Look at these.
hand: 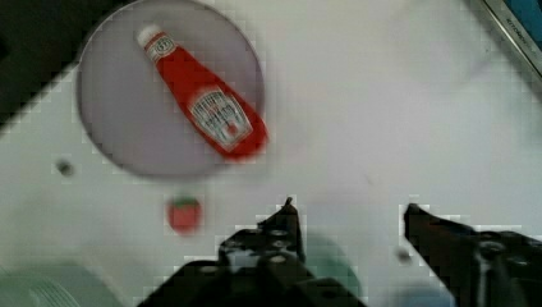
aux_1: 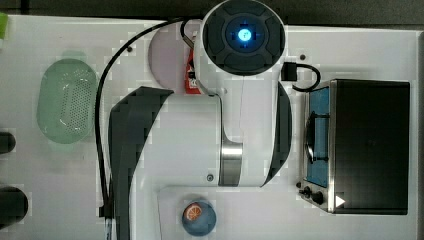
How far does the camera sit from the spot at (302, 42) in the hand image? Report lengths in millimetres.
~515 mm
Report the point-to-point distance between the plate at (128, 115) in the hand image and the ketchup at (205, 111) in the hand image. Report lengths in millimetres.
~105 mm
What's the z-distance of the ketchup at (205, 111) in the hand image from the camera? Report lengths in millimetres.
~478 mm
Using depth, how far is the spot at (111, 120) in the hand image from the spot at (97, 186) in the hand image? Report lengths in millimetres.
~89 mm
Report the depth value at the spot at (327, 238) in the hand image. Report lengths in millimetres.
~525 mm
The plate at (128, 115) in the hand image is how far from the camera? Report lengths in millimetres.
~504 mm
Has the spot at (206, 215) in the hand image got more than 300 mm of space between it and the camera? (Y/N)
Y
